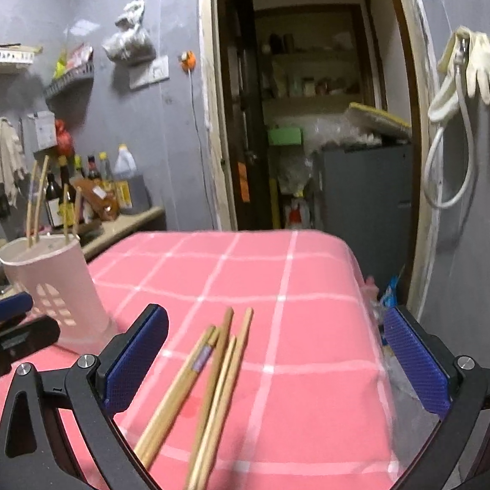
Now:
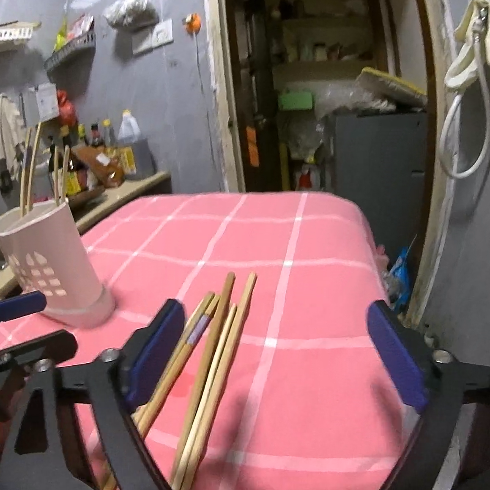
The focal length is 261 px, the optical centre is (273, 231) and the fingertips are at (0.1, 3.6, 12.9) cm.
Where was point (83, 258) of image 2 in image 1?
[92, 291]
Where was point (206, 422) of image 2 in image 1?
[214, 438]
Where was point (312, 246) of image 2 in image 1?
[304, 282]
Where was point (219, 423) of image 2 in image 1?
[226, 439]
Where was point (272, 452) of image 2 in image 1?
[277, 460]
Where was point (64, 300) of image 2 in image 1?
[74, 330]
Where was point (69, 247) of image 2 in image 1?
[79, 281]
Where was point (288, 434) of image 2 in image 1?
[289, 445]
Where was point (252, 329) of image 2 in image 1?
[251, 357]
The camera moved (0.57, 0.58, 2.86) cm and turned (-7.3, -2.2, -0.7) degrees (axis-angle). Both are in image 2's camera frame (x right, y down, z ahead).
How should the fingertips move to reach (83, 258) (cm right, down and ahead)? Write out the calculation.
In image 1: (92, 291)
Lens distortion: too large to triangulate
Estimated depth ≈ 21.1 cm
Right of the camera ≈ -19.2 cm
Down from the camera ≈ 2.7 cm
From the fingertips = (right, down, depth) − fingertips = (-19.2, 2.7, 21.1) − (0.1, 3.6, 12.9) = (-19.3, -0.9, 8.2) cm
Between the fingers? no
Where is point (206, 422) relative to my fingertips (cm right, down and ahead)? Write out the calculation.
In image 1: (214, 438)
Lens distortion: too large to triangulate
Estimated depth ≈ 13.0 cm
Right of the camera ≈ -4.3 cm
Down from the camera ≈ 12.2 cm
From the fingertips = (right, down, depth) − fingertips = (-4.3, 12.2, 13.0) − (0.1, 3.6, 12.9) = (-4.4, 8.6, 0.1) cm
Between the fingers? no
